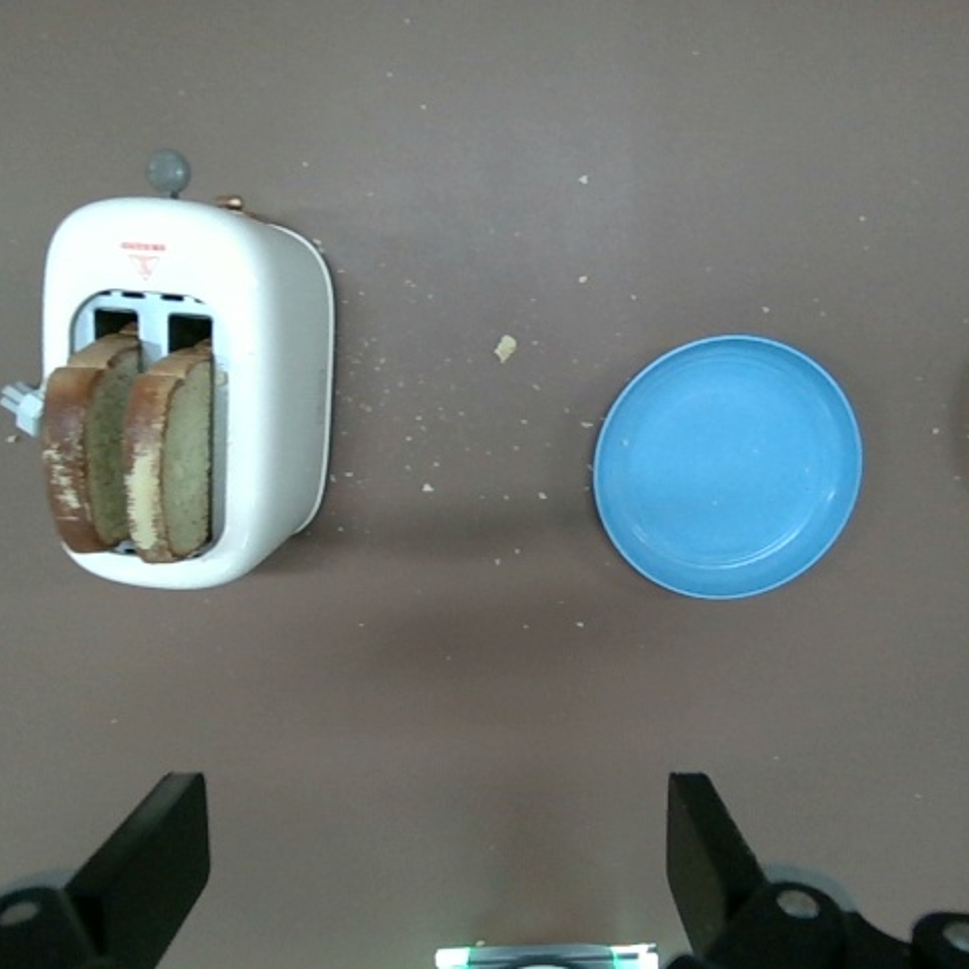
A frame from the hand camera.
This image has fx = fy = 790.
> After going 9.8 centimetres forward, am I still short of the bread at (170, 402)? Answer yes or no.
Yes
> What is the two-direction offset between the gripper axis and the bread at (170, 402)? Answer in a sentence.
In the gripper's frame, pointing the fingers straight at the bread at (170, 402) calls for a shift of 14 centimetres left and 9 centimetres up.
